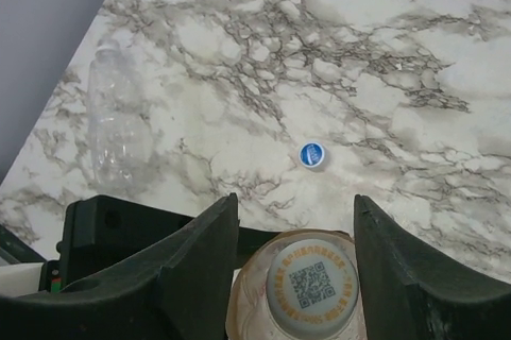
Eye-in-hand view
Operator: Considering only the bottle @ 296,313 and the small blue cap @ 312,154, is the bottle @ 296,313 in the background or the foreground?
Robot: the foreground
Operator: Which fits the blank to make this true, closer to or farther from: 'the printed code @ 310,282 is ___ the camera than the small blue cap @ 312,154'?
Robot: closer to
